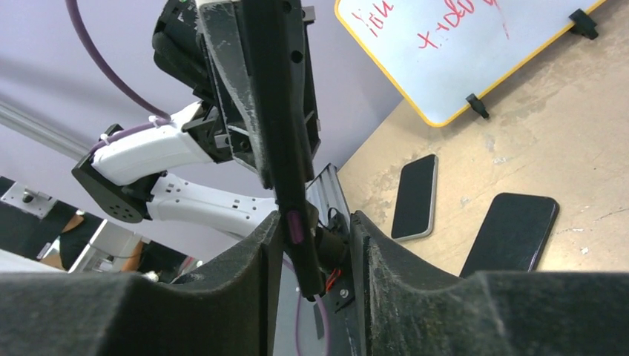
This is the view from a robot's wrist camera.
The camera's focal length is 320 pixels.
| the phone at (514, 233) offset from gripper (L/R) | right 21.3cm |
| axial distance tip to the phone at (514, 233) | 9.3cm |
